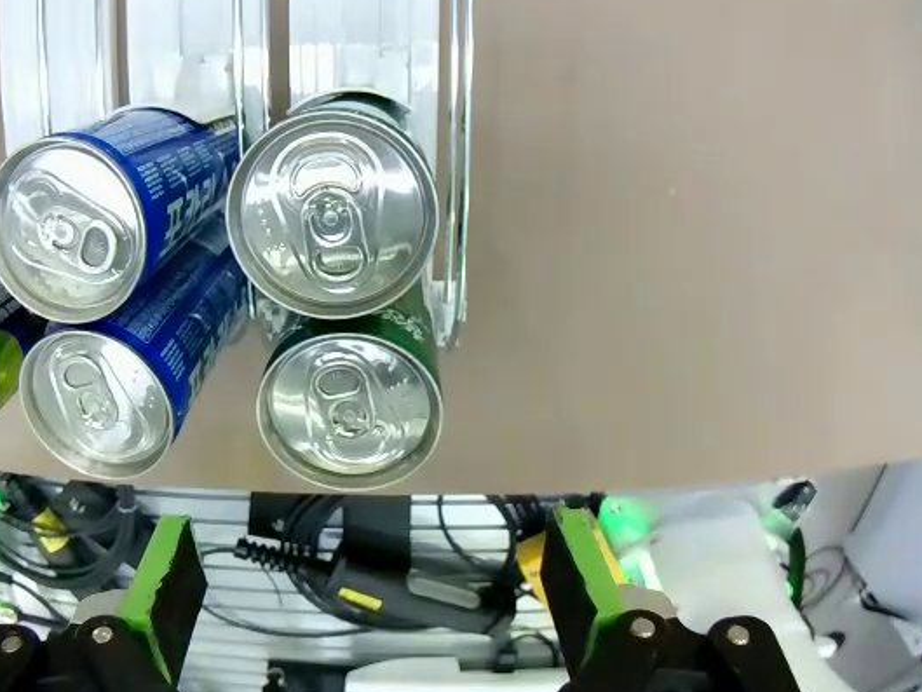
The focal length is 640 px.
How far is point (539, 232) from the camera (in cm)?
29.4
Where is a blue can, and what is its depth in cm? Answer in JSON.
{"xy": [112, 384], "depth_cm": 16.9}
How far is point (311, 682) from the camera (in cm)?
64.7
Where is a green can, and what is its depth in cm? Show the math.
Location: (347, 398)
Edges: (258, 423), (437, 377)
Size in pixels = sqrt((437 - 258)^2 + (423 - 377)^2) = 185 px
Physical size: about 5.0 cm
Distance = focal length * physical size / size in pixels = 640 * 5.0 / 185 = 17.3 cm
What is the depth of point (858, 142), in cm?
26.8
